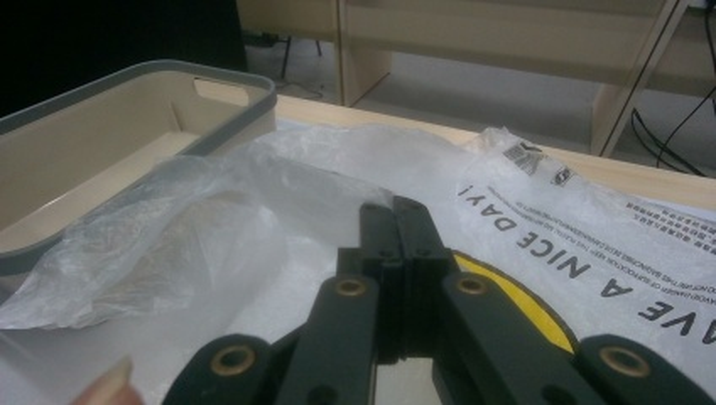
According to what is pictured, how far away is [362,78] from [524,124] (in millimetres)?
884

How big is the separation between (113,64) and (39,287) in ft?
3.476

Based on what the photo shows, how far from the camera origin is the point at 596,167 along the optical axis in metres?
0.429

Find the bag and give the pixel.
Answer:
[255, 203]

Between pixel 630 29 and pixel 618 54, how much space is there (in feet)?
0.291

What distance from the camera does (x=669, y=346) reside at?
19.0 centimetres

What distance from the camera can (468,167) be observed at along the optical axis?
347 mm

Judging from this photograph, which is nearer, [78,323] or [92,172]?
[78,323]

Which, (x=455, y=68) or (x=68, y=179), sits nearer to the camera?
(x=68, y=179)

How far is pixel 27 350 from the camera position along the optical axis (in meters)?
0.251

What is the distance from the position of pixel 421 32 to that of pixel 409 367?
1.604 meters

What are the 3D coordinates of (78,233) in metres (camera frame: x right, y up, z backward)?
(-0.164, -0.018, -0.214)

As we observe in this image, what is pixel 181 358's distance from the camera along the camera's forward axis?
9.61 inches

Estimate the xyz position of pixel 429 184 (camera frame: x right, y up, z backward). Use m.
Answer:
(0.066, 0.017, -0.337)

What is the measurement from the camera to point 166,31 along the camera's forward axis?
1141 millimetres

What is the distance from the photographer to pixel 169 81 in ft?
1.423

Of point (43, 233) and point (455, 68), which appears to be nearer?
point (43, 233)

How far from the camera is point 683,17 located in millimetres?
1166
